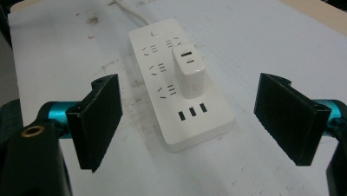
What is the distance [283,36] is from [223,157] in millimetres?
236

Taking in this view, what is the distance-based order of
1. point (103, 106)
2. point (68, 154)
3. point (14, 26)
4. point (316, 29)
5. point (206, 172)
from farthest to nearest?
point (14, 26) → point (316, 29) → point (68, 154) → point (206, 172) → point (103, 106)

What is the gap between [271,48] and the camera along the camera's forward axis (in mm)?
305

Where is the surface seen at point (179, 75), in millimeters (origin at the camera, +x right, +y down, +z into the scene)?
(8, -26, 221)

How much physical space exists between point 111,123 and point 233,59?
0.253 meters

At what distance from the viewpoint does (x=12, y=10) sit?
0.457m

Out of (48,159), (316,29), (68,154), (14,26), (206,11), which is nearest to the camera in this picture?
(48,159)

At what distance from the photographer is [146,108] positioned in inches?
10.61

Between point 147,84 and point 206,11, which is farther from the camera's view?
point 206,11

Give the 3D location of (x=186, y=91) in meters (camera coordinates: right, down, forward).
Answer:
(0.016, -0.008, 0.229)

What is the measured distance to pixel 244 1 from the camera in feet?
1.256

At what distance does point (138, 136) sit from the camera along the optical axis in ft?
0.814

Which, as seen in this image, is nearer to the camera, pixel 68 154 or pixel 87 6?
pixel 68 154

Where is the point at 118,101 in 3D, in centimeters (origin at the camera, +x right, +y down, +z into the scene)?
(-3.3, 0.2, 11.1)

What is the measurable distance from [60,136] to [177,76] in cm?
17.5

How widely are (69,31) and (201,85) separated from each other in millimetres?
323

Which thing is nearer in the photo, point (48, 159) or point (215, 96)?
point (48, 159)

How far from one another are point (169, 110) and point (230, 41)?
0.585 feet

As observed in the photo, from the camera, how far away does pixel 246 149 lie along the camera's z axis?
0.225 metres

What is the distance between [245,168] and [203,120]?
0.236ft

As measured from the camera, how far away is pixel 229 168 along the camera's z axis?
21.6cm

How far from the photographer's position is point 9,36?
0.436m

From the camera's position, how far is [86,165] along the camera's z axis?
79 millimetres
